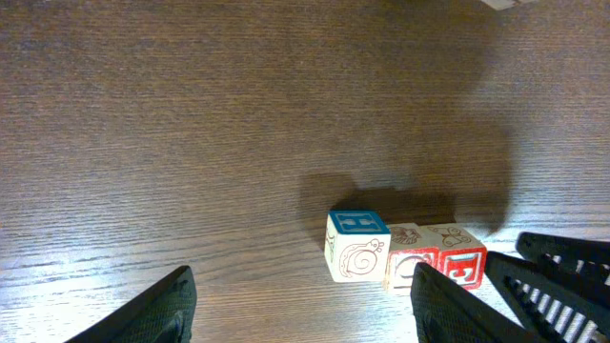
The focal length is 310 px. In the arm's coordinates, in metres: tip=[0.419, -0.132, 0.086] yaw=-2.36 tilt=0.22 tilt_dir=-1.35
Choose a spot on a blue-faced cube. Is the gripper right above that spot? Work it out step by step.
Blue-faced cube: at (356, 247)
Going straight down, the gripper lands at: (285, 186)
Error right in the image ≈ 0.036 m
Error up in the image ≈ -0.026 m
Image right, in the arm's axes = (cos(yaw), sin(yaw)) = (cos(-2.36), sin(-2.36)) = (-0.710, -0.704)
Image up, in the arm's axes = (-sin(yaw), cos(yaw)) = (0.704, -0.710)
Move = error right × image right + error up × image up = 0.036 × (-0.710, -0.704) + (-0.026) × (0.704, -0.710) = (-0.044, -0.007) m
Target = tip + move = (0.419, -0.132) + (-0.044, -0.007) = (0.375, -0.139) m
Distance to move = √((-0.044)² + (-0.007)²) = 0.045 m
Lined up (within 0.02 m)? 0.045 ≥ 0.02, so no
